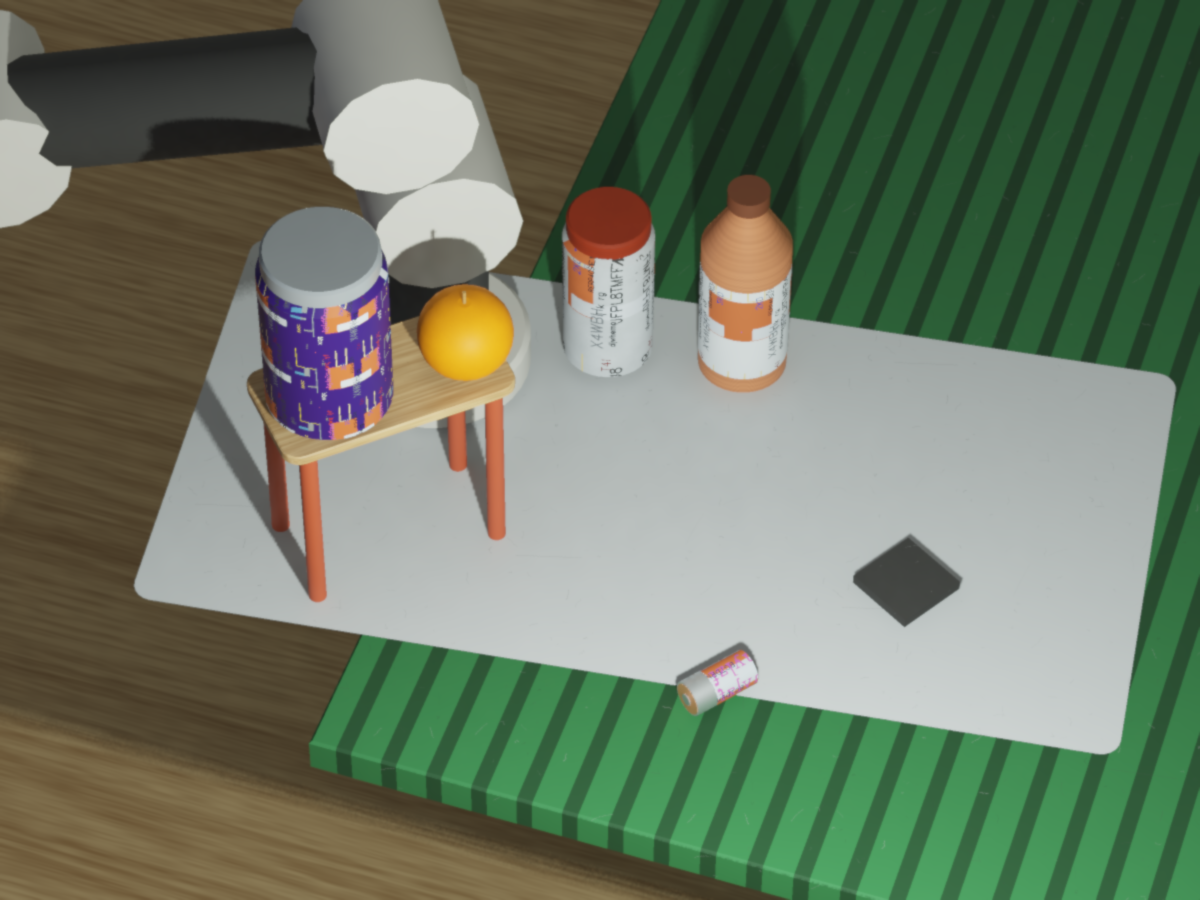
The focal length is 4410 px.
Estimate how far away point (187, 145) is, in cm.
299.4
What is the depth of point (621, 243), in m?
3.084
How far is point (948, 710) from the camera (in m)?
2.995
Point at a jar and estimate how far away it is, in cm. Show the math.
Pixel: (324, 323)
Edge pixels: (317, 207), (330, 439)
Size in pixels = √((330 − 317)² + (439 − 207)²) = 232 px
True size ≈ 16.0 cm
Depth = focal length × true size ÷ size in pixels = 4410 × 16.0 ÷ 232 = 304.1 cm
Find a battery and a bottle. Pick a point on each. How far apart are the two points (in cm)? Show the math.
Battery: at (717, 682), depth ≈ 298.0 cm
Bottle: at (744, 291), depth ≈ 309.9 cm
Difference across the image ≈ 26.9 cm
Depth difference = 309.9 − 298.0 = 11.9 cm
Distance = √(difference across the image² + depth difference²) = √(26.9² + 11.9²) = 29.4 cm
